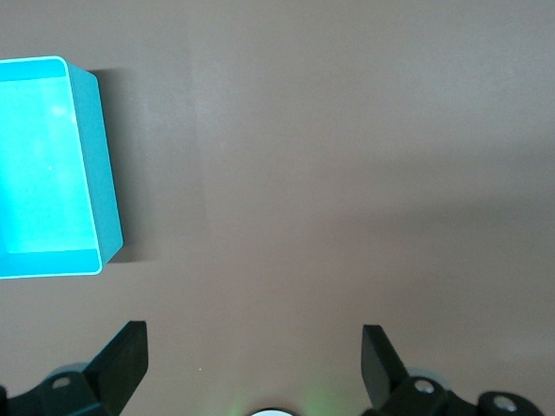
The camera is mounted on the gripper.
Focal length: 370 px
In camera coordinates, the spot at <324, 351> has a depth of 27.6 inches.
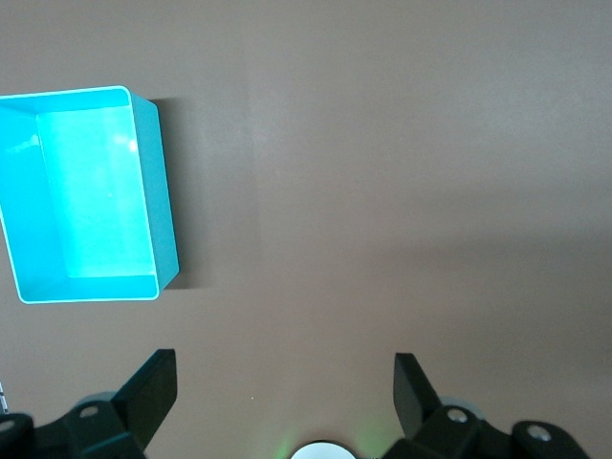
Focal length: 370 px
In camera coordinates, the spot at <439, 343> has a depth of 26.4 inches.
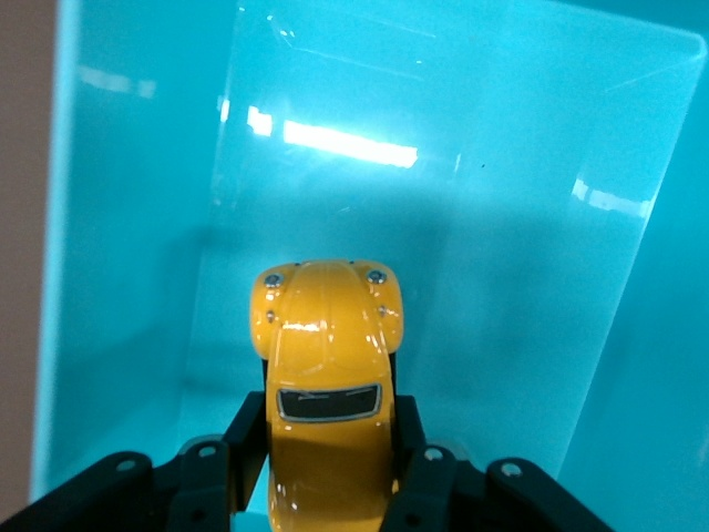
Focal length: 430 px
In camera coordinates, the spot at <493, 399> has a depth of 9.7 inches.
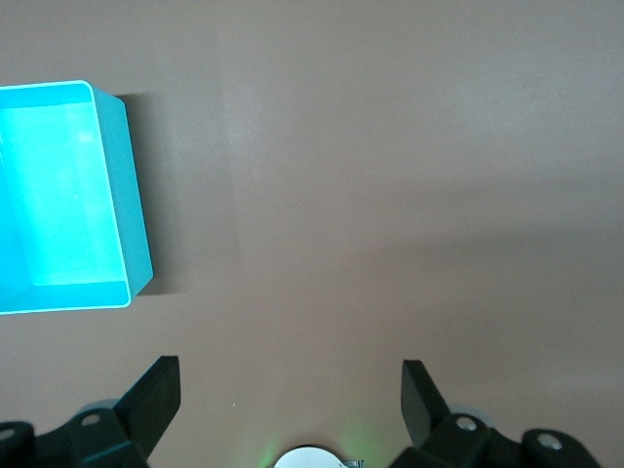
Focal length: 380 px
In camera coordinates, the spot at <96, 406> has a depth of 28.3 inches.
